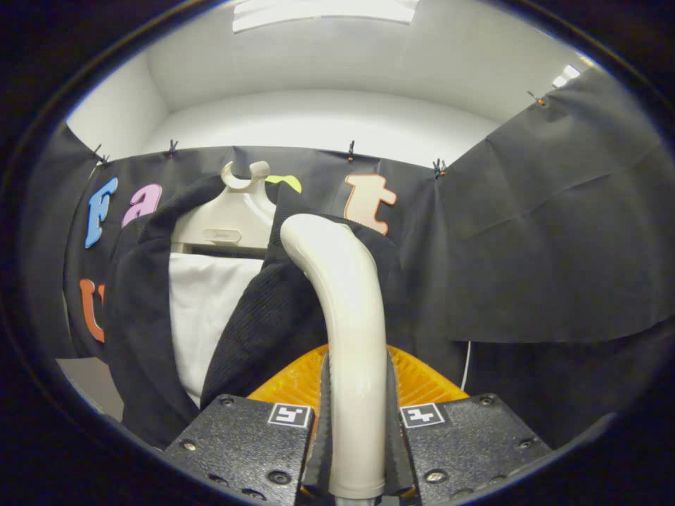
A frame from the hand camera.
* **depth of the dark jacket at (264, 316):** 16.4 centimeters
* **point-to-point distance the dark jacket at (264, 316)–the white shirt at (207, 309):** 6.8 centimeters
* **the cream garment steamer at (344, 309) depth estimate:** 11.3 centimeters
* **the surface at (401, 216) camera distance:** 83.1 centimeters
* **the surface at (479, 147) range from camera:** 61.1 centimeters
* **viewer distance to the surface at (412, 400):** 7.1 centimeters
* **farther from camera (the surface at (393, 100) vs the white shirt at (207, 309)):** the surface at (393, 100)
